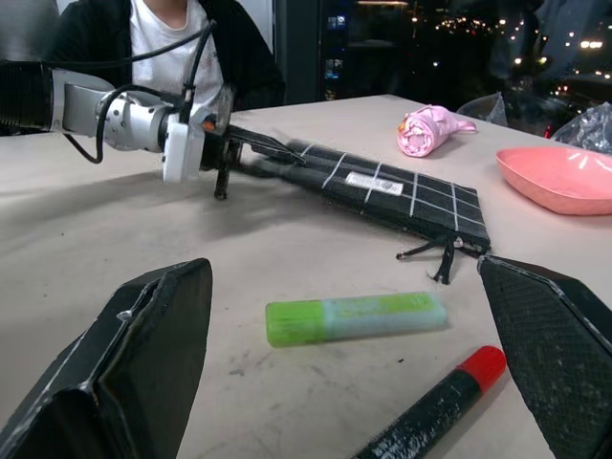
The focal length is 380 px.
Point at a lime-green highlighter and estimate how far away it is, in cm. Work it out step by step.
Position in the image: (319, 320)
Edges: (267, 325), (445, 313)
Span in the image = √((445 - 267)² + (325 - 313)²) = 178 px
True span ≈ 11.3 cm
Distance from the camera = focal length · true span / span in the image = 380 · 11.3 / 178 = 24.1 cm
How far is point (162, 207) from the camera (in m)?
0.38
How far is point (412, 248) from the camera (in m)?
0.32
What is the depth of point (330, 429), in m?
0.18
